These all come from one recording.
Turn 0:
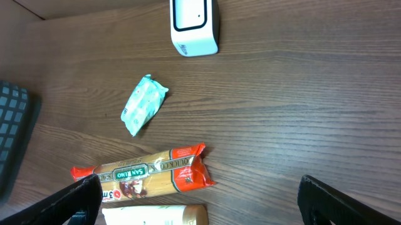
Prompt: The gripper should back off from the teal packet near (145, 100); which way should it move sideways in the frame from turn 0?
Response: Right.

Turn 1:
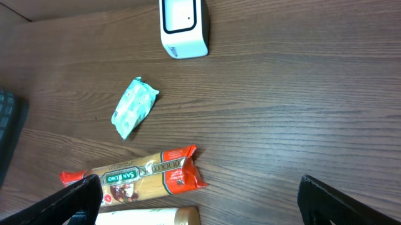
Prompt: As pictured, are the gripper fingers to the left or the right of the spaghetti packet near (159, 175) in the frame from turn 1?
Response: Right.

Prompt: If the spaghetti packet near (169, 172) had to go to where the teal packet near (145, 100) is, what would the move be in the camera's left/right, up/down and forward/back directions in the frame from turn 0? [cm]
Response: 6.3 cm left, then 13.0 cm up, then 8.3 cm forward.

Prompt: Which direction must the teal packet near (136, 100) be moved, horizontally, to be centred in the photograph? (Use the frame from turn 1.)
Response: Right.

